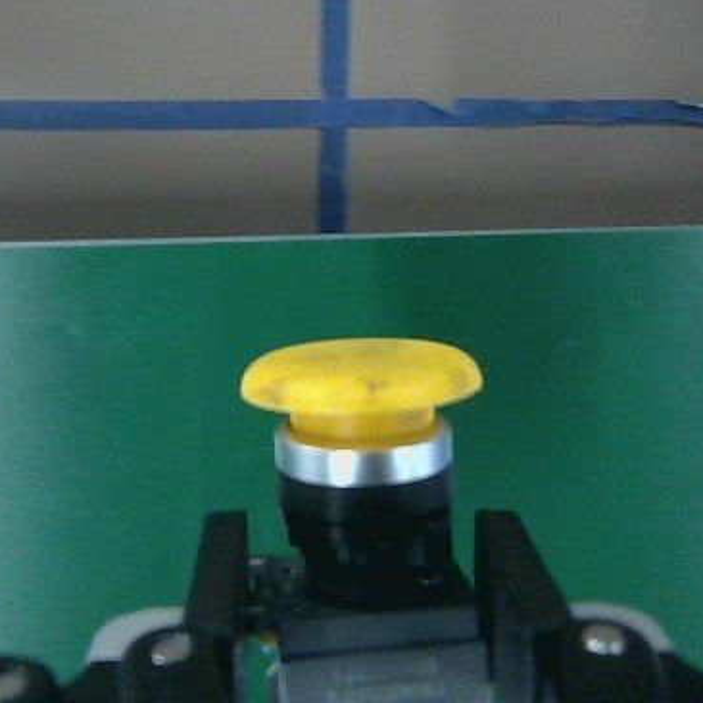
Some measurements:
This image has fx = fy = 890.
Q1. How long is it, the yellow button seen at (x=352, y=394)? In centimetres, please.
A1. close to 4.1 centimetres

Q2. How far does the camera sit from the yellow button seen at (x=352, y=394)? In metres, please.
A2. That's 0.147 metres.

